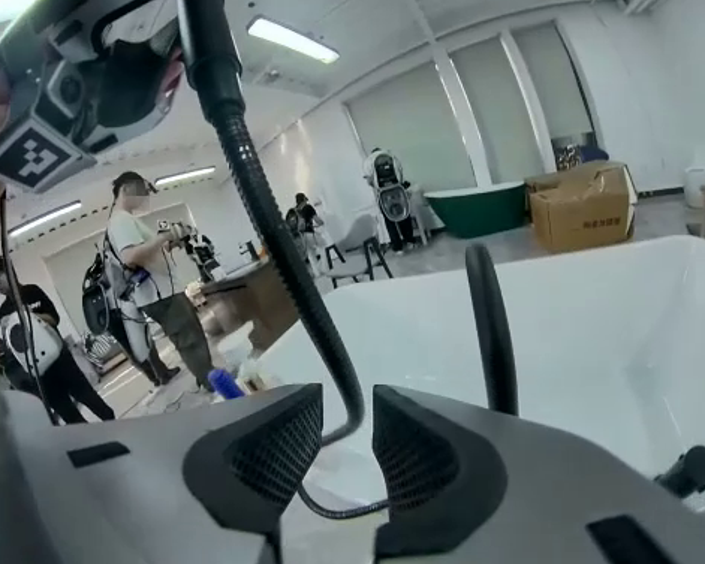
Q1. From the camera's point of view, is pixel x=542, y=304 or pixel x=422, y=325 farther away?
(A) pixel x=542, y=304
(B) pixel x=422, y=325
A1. B

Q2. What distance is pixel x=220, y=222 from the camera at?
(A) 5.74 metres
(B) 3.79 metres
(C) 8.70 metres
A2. A

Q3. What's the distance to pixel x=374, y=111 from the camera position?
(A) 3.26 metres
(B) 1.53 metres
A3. A

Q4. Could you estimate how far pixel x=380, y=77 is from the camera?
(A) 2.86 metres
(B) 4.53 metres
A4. A

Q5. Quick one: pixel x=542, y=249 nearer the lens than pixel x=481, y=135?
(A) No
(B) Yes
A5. B

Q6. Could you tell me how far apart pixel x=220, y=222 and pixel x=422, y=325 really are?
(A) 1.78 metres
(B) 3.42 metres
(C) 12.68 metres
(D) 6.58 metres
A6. D

